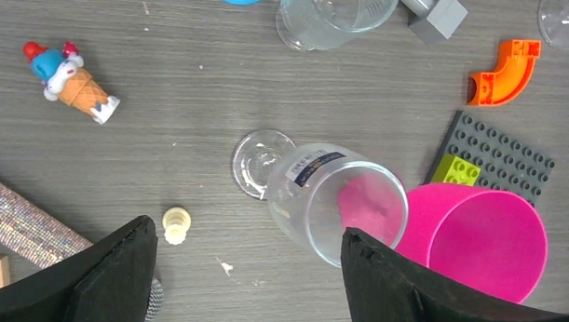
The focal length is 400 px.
Say the depth of point (x=231, y=16). Give it in cm. Leave out the unit.
Answer:
36.3
Depth-wise, how much farther is point (x=15, y=31) than point (x=528, y=228) in cm? Leave out the unit.
Answer:
5.6
Please tell me whether point (x=164, y=60) or point (x=458, y=24) is farther from the camera.
Answer:
point (x=458, y=24)
Nearer to camera: point (x=517, y=254), or point (x=392, y=239)?
Answer:
point (x=392, y=239)
Measure the straight-line distance from point (x=458, y=24) to point (x=528, y=228). Give it in cm. Leave out the unit.
Answer:
23.3
